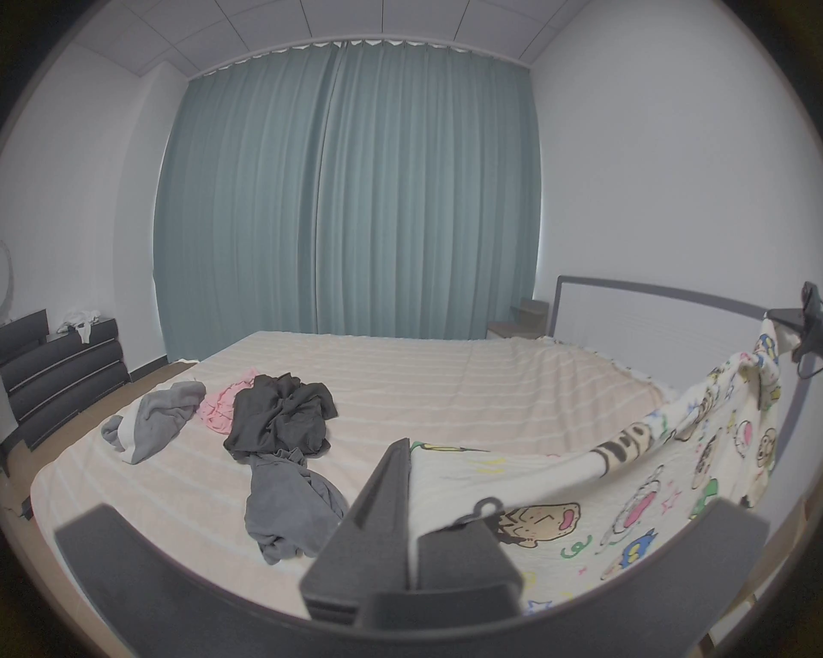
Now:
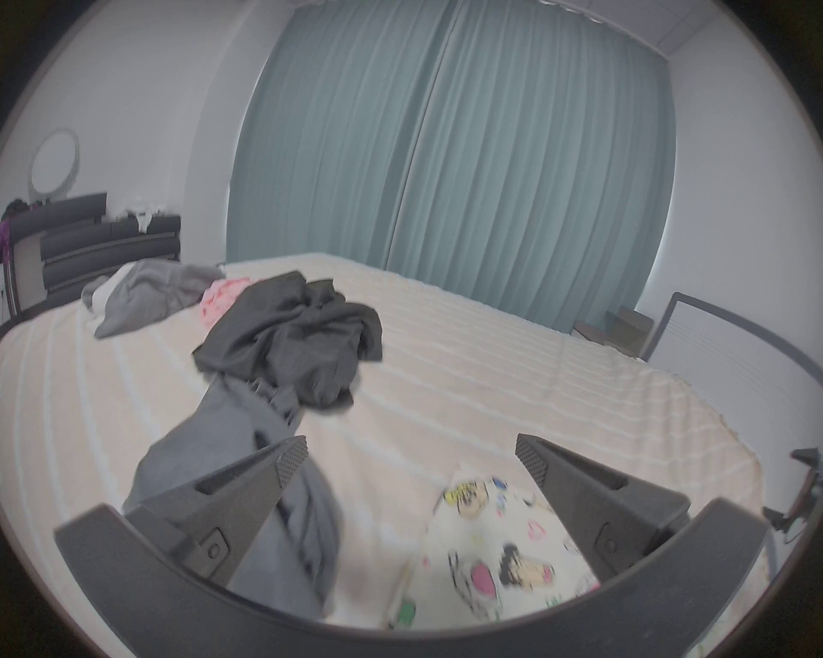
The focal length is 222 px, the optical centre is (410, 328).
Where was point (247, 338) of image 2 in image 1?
[263, 430]
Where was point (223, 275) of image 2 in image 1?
[203, 386]
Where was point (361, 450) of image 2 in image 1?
[343, 466]
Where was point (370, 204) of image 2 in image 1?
[289, 276]
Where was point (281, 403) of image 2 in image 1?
[295, 457]
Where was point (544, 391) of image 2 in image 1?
[450, 398]
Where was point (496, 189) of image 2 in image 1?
[391, 238]
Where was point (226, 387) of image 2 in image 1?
[264, 460]
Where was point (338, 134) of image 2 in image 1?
[246, 216]
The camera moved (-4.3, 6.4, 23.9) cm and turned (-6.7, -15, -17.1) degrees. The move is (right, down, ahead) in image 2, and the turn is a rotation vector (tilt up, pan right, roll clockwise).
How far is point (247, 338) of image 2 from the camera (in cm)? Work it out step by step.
In image 1: (263, 430)
Lens distortion: too large to triangulate
Depth ~ 21.4 cm
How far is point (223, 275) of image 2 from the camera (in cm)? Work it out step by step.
In image 1: (203, 386)
Lens distortion: too large to triangulate
Depth ~ 41.8 cm
